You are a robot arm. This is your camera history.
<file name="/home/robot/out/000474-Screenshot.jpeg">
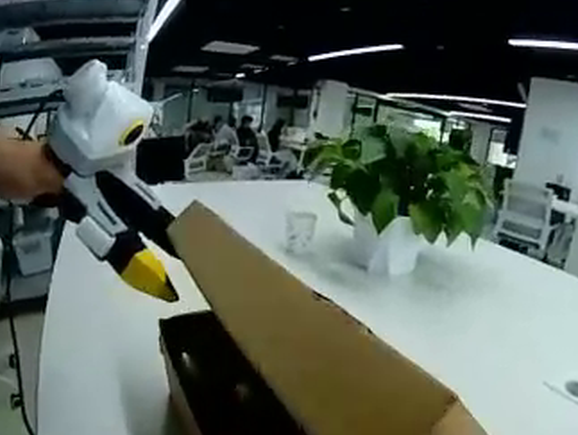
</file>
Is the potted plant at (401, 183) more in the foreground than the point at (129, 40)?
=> yes
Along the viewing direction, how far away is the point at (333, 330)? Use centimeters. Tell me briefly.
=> Looks like 13 cm.
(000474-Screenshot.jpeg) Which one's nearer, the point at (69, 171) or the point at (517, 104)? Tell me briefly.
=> It looks like the point at (69, 171) is nearer.
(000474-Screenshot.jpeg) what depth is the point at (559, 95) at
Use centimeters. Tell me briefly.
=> I'd estimate 425 cm.
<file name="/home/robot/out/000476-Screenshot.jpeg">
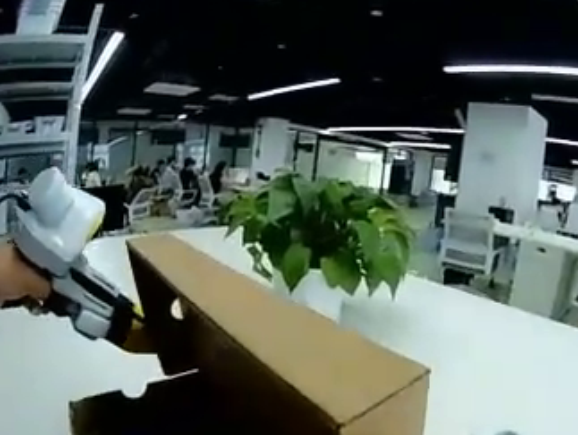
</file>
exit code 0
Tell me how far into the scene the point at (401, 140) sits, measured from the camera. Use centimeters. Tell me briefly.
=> Somewhere near 553 cm.
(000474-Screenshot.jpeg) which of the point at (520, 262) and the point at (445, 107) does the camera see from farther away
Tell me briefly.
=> Looks like the point at (445, 107).
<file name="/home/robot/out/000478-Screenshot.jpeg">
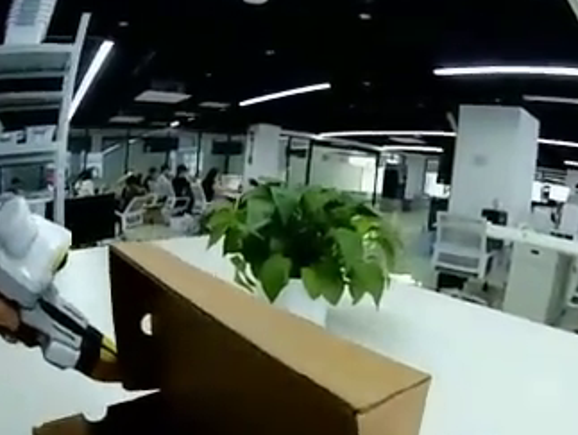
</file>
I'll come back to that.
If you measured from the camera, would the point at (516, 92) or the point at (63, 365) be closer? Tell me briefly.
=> The point at (63, 365) is closest.
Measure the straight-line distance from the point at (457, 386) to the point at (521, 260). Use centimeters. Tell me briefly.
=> Best guess: 261 cm.
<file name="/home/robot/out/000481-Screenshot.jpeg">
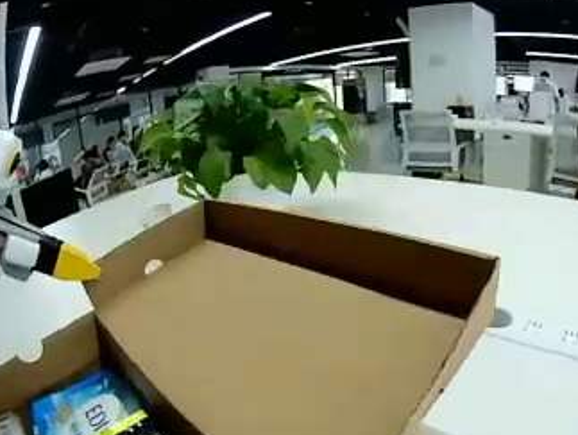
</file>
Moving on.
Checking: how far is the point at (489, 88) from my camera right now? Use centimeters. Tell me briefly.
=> Approximately 480 cm.
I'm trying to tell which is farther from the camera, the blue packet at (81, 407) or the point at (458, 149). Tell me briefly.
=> Looks like the point at (458, 149).
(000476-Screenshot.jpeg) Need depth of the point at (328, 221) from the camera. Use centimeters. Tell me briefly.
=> I'd estimate 65 cm.
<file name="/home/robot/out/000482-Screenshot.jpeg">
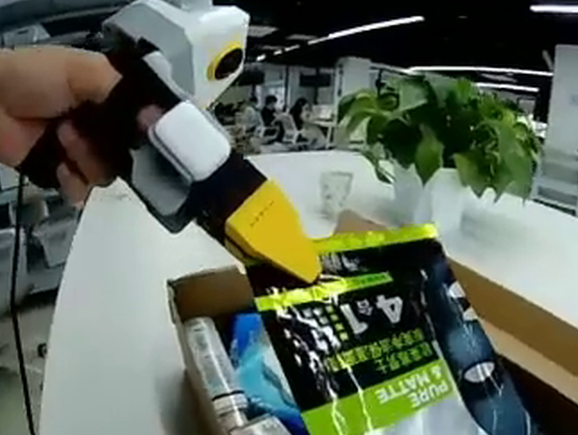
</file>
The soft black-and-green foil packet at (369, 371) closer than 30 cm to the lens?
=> yes
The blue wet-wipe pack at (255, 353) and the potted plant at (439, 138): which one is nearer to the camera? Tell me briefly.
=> Pretty sure it's the blue wet-wipe pack.
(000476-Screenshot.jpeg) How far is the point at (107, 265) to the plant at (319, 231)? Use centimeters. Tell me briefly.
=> They're about 81 cm apart.
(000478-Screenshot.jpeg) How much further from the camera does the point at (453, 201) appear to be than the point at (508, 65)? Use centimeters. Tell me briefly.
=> It's 191 cm farther away.
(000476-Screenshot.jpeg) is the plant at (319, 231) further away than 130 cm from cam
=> no
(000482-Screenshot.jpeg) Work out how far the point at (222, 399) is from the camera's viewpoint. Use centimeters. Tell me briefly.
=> Close to 23 cm.
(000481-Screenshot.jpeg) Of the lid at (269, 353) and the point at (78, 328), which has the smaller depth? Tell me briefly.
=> The lid at (269, 353) is nearer.
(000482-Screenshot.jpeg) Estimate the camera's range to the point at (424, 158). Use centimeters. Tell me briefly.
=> 53 cm from the camera.
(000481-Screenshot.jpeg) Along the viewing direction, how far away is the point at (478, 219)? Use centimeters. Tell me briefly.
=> Approximately 64 cm.
